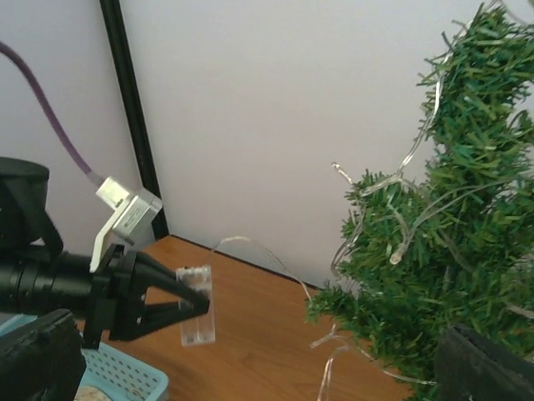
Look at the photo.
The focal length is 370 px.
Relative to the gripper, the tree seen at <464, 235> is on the right.
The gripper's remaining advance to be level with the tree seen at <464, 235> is 14.6 cm.
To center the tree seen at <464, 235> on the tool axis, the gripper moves 13.9 cm to the right and 6.2 cm down.
